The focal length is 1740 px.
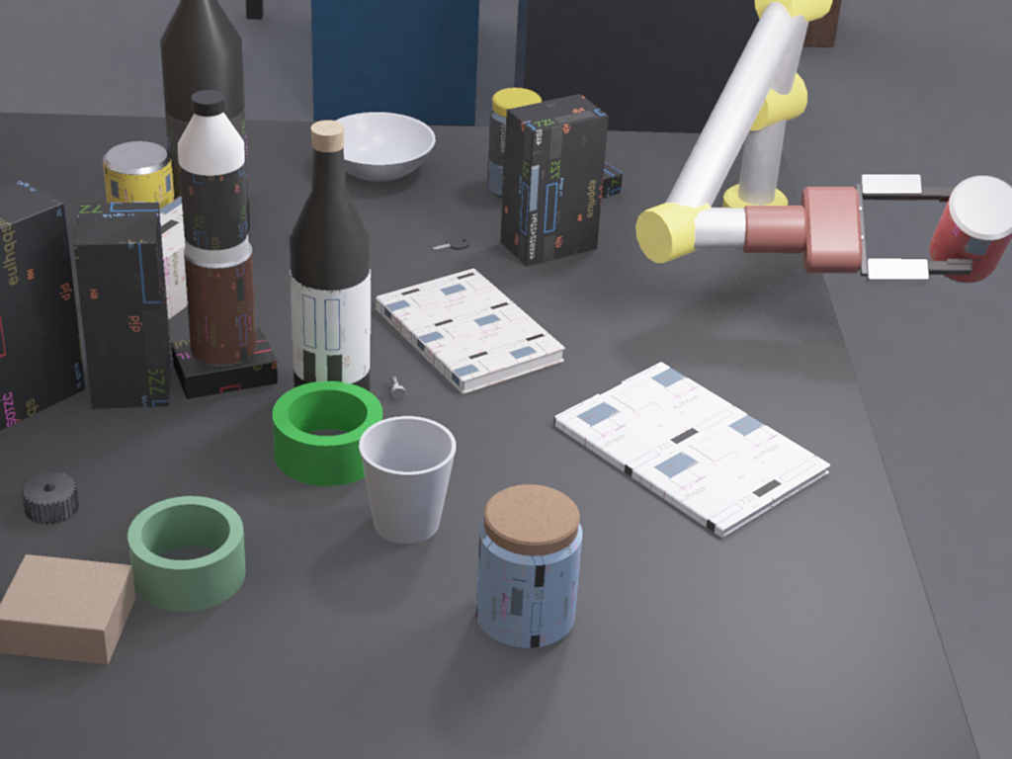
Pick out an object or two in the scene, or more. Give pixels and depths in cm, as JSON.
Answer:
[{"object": "cup", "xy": [407, 494], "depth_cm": 153.3}, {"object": "book", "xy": [469, 330], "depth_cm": 184.1}]

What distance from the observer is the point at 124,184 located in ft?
6.277

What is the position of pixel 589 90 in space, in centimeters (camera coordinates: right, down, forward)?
(14.3, -49.4, 298.0)

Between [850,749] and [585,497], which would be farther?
[585,497]

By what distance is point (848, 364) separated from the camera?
1850mm

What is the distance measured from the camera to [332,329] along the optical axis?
1.667 meters

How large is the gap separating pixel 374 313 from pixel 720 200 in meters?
0.498

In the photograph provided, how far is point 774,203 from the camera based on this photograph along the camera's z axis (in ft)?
6.768

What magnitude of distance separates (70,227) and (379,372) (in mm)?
460

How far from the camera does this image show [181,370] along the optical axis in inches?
68.58

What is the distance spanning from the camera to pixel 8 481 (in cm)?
162.5

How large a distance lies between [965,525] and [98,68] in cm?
228.7

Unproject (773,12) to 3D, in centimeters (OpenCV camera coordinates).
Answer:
(29.1, -39.9, 189.5)

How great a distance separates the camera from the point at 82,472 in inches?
64.60

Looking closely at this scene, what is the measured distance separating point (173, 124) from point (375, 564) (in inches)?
24.75

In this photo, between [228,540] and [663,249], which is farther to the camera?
[663,249]

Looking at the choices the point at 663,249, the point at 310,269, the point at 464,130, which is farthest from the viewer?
the point at 464,130

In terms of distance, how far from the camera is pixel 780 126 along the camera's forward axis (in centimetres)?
200.3
